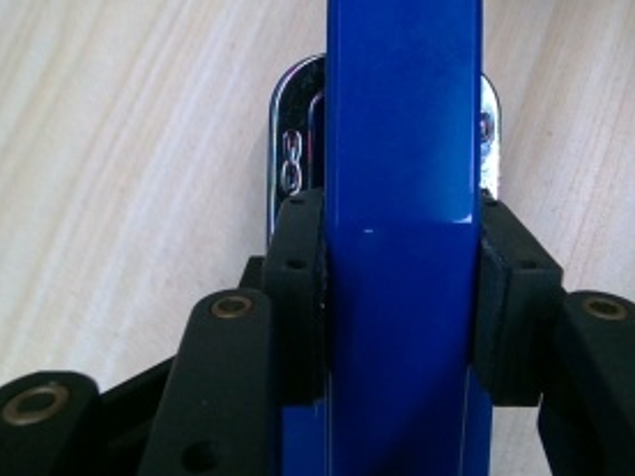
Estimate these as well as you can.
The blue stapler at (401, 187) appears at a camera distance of 8 cm.
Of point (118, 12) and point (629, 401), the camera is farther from point (118, 12).
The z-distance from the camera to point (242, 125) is 16 cm.
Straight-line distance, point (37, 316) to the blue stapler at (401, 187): 13 cm.
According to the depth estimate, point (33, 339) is 16 cm from the camera.
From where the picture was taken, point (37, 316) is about 16 cm away.
